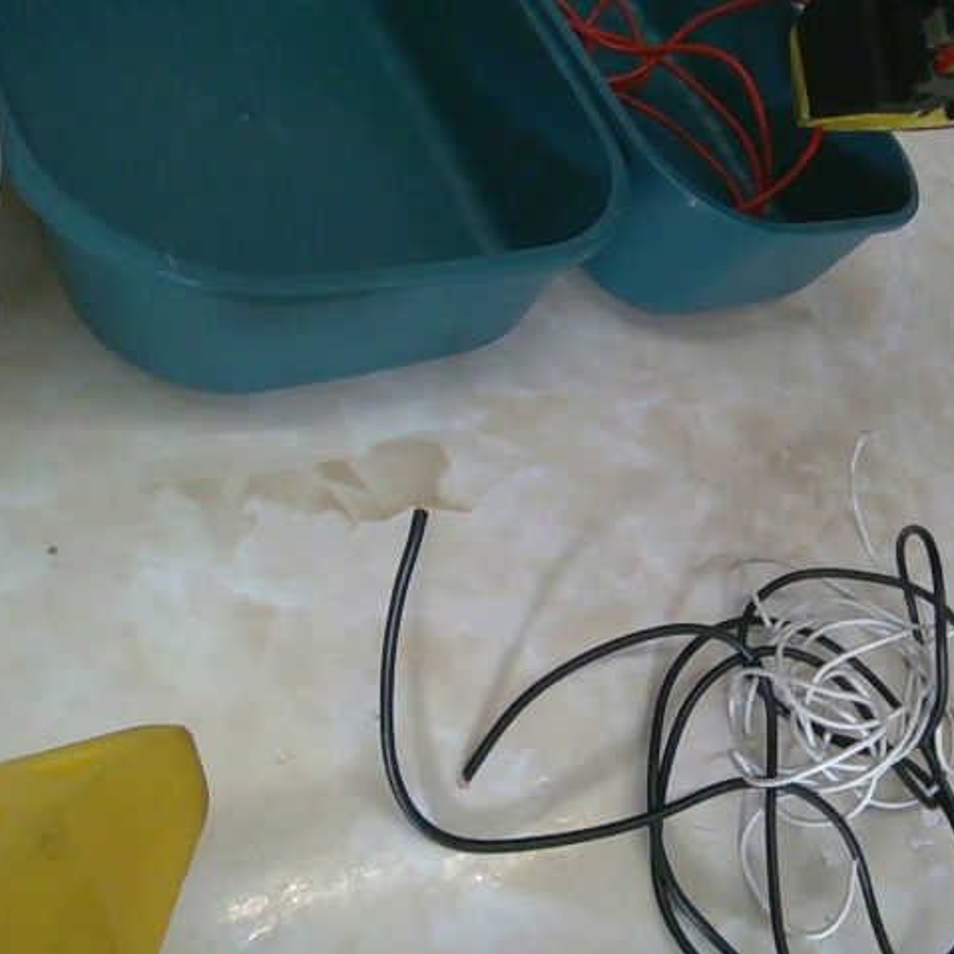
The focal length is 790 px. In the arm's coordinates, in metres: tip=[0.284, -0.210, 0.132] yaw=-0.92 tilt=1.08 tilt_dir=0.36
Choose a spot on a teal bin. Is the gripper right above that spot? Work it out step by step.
Teal bin: pixel (287, 194)
Spot straight below the gripper: (356, 862)
Error right in the image ≈ -0.056 m
Error up in the image ≈ 0.199 m
Image right, in the arm's axes = (cos(yaw), sin(yaw)) = (cos(-0.92), sin(-0.92)) = (0.606, -0.796)
Image up, in the arm's axes = (-sin(yaw), cos(yaw)) = (0.796, 0.606)
Move = error right · image right + error up · image up = -0.056 · (0.606, -0.796) + 0.199 · (0.796, 0.606) = (0.124, 0.165) m
Target = tip + move = (0.284, -0.210) + (0.124, 0.165) = (0.408, -0.045) m
Length of the move = √(0.124² + 0.165²) = 0.206 m
Lined up (within 0.02 m)? 0.206 ≥ 0.02, so no
